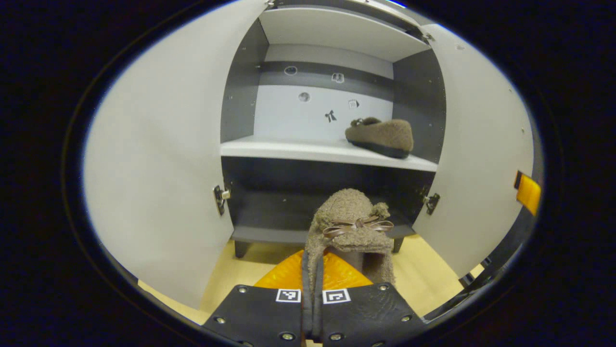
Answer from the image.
So how much further back is point (249, 269) than point (298, 292), then? Measure in m. Return JSON.
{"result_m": 0.241}
Determine whether point (219, 277) is located at a distance greater than 0.6 m from the camera. Return JSON.
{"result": false}
the depth at point (237, 248)? Measure in m. Return JSON.
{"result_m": 0.324}
Estimate the real-world distance between point (262, 271) and point (244, 267). Measure in m. Return JSON.
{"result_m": 0.048}
How far off is point (244, 267) from whoever took this picture? Measure in m. Return JSON.
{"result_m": 0.304}
What's the range from the camera to point (262, 271)? Measure in m. Return JSON.
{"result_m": 0.303}
How long would a straight line from point (298, 292) to point (237, 248) be? Measure in m. Return JSON.
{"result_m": 0.345}
